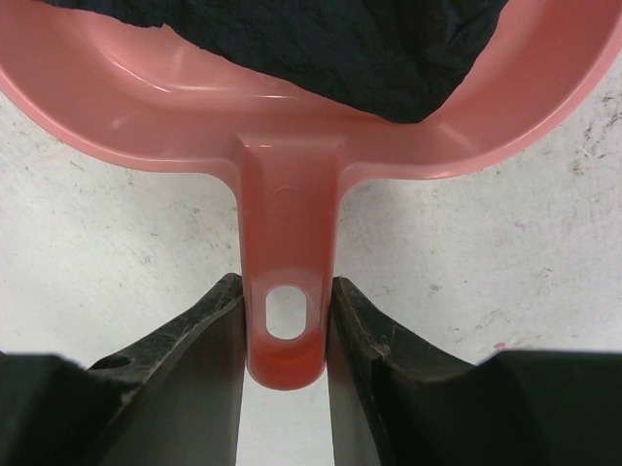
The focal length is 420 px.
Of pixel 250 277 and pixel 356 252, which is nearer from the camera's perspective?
pixel 250 277

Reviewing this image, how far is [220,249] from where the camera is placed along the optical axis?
165mm

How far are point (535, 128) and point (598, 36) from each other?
0.072ft

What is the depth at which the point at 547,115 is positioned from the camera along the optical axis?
9.9 cm

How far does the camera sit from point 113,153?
10.1 centimetres

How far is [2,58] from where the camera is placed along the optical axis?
8.8 centimetres

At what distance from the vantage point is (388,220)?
0.531ft

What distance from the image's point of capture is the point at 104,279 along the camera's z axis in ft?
0.56

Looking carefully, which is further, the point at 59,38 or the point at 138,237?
the point at 138,237

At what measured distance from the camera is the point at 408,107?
0.11 meters

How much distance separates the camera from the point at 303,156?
109mm

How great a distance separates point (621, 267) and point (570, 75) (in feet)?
0.40

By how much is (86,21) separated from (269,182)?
68 millimetres

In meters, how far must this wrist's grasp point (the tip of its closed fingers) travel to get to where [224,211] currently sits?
0.04

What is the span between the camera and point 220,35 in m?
0.10

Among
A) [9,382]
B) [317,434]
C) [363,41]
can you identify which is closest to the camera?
[9,382]

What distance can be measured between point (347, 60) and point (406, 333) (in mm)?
67

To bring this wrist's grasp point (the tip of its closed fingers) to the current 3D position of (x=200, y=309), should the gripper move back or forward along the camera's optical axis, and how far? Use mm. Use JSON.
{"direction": "back", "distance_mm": 44}

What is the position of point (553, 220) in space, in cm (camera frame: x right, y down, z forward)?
(9.4, -0.5, 16.6)

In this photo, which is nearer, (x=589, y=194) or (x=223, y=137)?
(x=223, y=137)

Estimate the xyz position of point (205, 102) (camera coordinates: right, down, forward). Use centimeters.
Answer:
(-3.2, -3.9, 12.5)

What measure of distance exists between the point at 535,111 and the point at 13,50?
0.403ft

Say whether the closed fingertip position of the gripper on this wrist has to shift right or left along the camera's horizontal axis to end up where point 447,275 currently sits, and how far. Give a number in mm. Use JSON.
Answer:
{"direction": "right", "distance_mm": 66}

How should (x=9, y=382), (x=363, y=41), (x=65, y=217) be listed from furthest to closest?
(x=65, y=217)
(x=363, y=41)
(x=9, y=382)

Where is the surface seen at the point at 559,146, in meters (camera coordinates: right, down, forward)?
(0.086, -0.030, 0.148)

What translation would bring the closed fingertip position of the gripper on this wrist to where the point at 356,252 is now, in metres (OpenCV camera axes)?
(0.027, -0.010, 0.020)

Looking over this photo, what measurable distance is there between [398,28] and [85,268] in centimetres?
14.4
